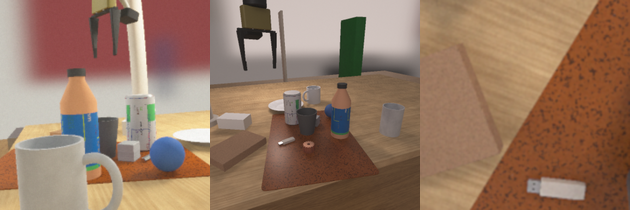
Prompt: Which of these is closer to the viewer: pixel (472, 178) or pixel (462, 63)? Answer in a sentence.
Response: Pixel (462, 63) sits closer.

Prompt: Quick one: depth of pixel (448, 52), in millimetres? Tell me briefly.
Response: About 292 millimeters.

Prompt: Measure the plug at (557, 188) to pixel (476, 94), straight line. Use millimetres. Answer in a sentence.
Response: It comes to 113 millimeters.

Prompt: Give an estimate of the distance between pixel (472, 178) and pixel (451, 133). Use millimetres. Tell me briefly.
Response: Straight line: 58 millimeters.

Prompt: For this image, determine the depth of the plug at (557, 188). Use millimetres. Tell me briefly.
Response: Maybe 327 millimeters.

